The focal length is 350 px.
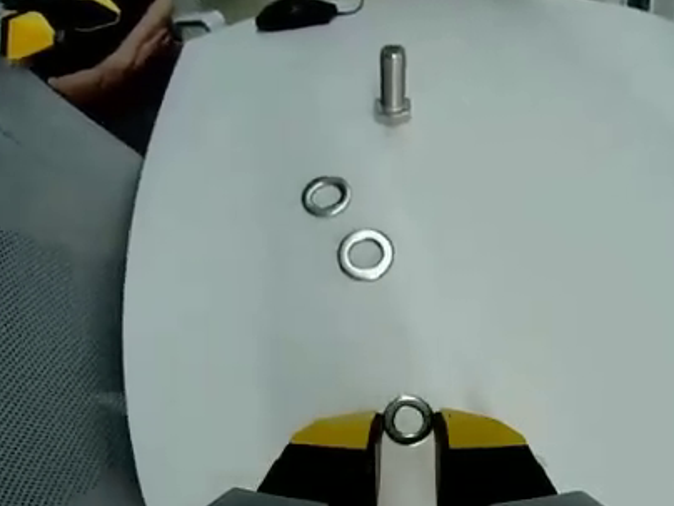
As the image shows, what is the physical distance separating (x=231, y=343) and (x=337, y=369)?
0.235ft

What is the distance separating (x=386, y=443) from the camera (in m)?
0.175

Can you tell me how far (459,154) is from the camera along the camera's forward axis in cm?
26.2

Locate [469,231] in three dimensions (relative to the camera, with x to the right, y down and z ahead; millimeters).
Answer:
(90, -15, 228)

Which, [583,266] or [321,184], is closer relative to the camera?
[583,266]

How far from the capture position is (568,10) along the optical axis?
0.400 metres

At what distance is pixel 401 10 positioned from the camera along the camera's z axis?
0.404m

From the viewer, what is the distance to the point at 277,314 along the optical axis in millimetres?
221

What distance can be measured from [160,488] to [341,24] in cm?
52.0

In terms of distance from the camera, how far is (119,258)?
285mm

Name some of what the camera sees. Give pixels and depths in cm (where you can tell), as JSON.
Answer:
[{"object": "white table", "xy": [586, 241], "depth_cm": 21.0}, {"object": "steel threaded stud", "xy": [392, 86], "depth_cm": 25.6}, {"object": "small washer", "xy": [407, 419]}, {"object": "seated person", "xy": [85, 7]}]

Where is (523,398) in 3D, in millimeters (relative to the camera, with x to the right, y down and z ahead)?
(106, 86, 172)

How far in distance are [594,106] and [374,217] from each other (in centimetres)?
27.7

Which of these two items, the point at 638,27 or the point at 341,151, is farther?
the point at 638,27

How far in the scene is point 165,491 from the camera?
0.173 metres

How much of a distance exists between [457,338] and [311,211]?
0.133 metres

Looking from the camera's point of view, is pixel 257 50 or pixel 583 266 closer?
pixel 583 266

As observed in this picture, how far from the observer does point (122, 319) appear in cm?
24.1
